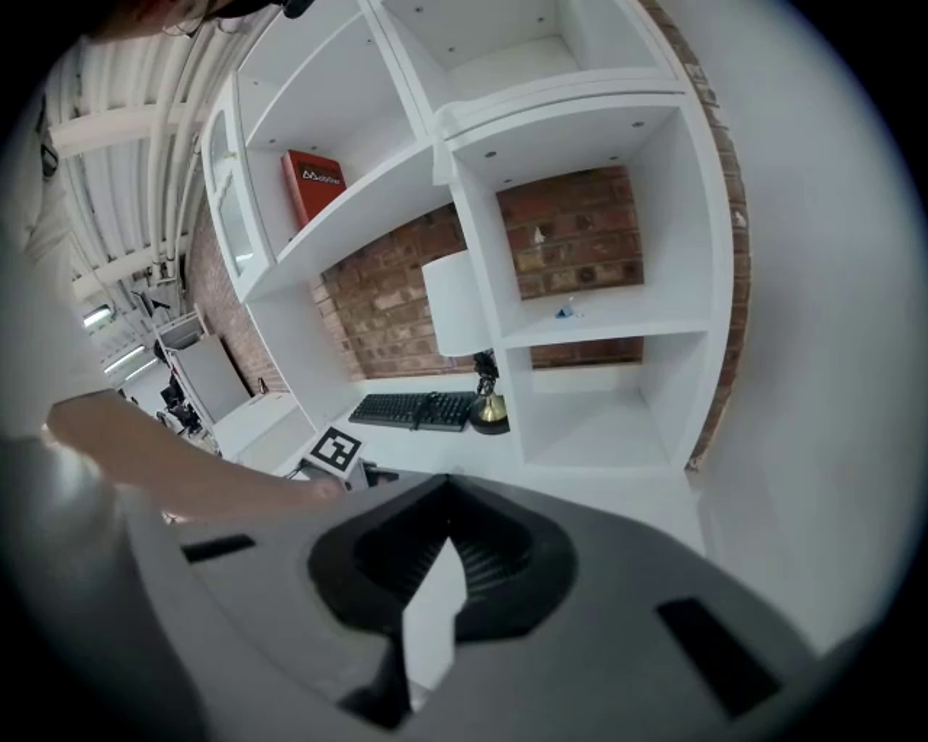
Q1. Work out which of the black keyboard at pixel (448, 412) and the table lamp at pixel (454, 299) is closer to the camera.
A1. The table lamp

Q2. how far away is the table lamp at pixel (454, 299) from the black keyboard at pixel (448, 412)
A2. ~30.6 cm

